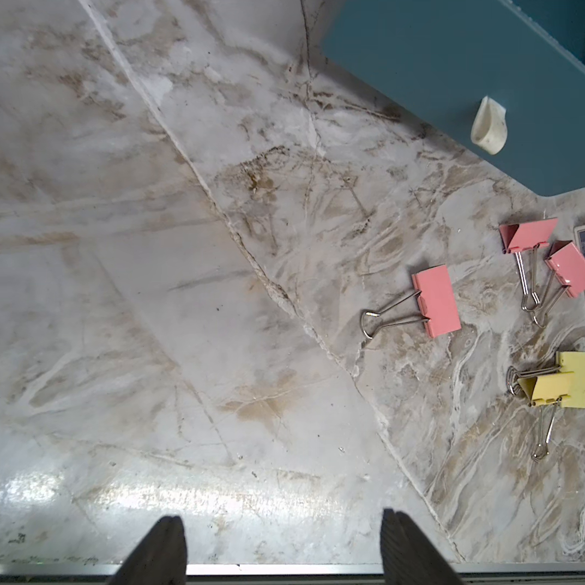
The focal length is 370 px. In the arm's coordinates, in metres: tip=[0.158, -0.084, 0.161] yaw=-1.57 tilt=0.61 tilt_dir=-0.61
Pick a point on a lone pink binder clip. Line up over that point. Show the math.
Lone pink binder clip: pixel (436, 299)
Going straight down, the gripper lands at: (197, 413)
Offset right in the image ≈ 0.181 m
Offset up in the image ≈ 0.073 m
Image right, in the arm's axes = (cos(yaw), sin(yaw)) = (cos(-1.57), sin(-1.57)) = (0.001, -1.000)
Image up, in the arm's axes = (-sin(yaw), cos(yaw)) = (1.000, 0.001)
Move = offset right * image right + offset up * image up = 0.181 * (0.001, -1.000) + 0.073 * (1.000, 0.001) = (0.073, -0.181) m
Goal = tip + move = (0.158, -0.084) + (0.073, -0.181) = (0.231, -0.265) m
Length of the move = sqrt(0.073^2 + (-0.181)^2) = 0.195 m
Lined up before moving (within 0.02 m)? 0.195 >= 0.02, so no
